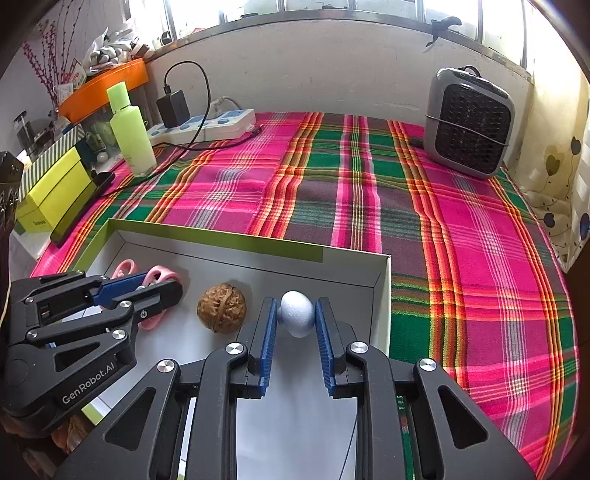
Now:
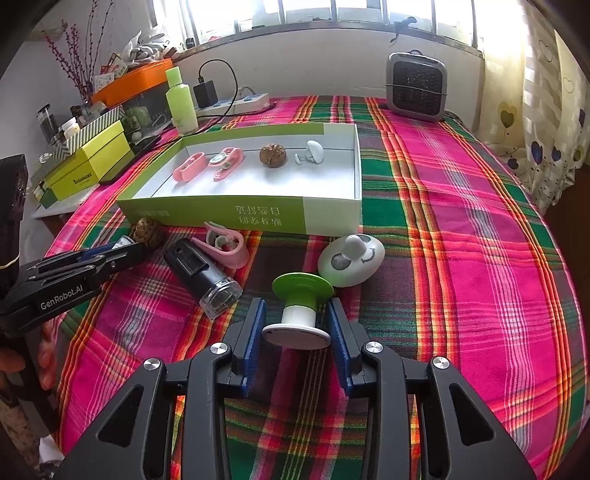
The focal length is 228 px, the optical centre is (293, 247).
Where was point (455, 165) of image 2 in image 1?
[516, 301]
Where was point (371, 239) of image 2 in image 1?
out of view
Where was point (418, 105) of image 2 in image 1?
[470, 156]
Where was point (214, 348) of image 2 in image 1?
on the gripper
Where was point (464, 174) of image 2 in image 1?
[523, 323]
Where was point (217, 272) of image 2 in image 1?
out of view
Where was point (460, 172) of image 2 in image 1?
[520, 319]
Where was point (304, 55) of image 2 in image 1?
[308, 55]
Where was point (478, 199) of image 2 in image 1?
[527, 382]
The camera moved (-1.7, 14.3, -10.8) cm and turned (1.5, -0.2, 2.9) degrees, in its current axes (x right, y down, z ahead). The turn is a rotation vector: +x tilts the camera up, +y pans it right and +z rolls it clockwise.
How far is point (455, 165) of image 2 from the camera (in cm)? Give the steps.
Match in image 1: (516, 301)
Lens distortion: too large to triangulate
Estimated depth ≈ 22.2 cm
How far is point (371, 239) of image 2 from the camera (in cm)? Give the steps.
Match in image 1: out of view, so can't triangulate
Estimated depth ≈ 13.9 cm
